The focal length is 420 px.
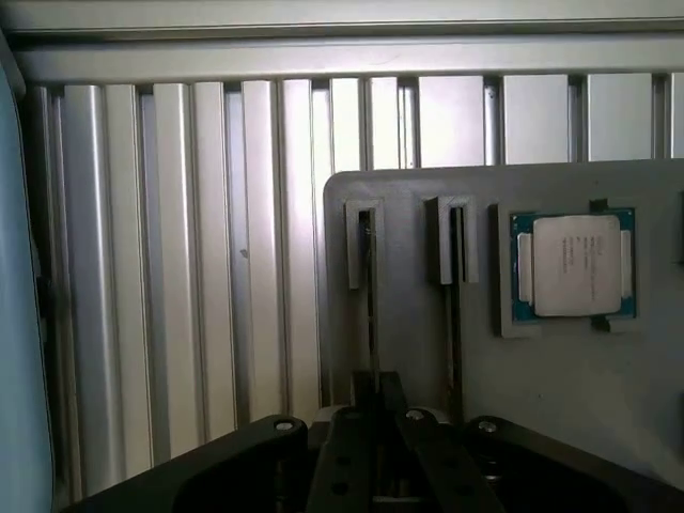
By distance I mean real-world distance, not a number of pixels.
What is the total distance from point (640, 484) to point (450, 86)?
0.169 meters

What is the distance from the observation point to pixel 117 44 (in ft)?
0.630

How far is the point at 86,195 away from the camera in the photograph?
0.193 metres

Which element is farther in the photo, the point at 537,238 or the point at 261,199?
the point at 261,199

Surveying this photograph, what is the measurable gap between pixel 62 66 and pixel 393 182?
159 mm

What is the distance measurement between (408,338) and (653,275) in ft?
0.375

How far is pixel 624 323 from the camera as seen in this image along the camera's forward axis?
0.582 feet

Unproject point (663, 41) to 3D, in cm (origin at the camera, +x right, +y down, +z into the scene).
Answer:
(15.1, -10.3, 19.5)

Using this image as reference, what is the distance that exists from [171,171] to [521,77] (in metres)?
0.168

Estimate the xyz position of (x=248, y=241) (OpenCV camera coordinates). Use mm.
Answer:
(-43, -10, 196)

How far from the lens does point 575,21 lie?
0.194m

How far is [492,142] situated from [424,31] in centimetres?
6.1

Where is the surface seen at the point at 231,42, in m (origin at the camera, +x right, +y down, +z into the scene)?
(-0.051, -0.102, 0.194)

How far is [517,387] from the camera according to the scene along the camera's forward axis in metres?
0.188

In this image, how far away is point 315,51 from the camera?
0.631 ft

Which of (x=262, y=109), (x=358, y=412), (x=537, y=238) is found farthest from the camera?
(x=262, y=109)

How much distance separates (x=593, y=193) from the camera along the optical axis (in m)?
0.186

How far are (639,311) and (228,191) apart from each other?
18.8 centimetres

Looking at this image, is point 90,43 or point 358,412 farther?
point 90,43

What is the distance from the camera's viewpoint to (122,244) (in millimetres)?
194

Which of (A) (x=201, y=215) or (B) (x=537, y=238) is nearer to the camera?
(B) (x=537, y=238)

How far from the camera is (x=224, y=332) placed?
196 mm

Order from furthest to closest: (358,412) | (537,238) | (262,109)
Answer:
(262,109)
(537,238)
(358,412)
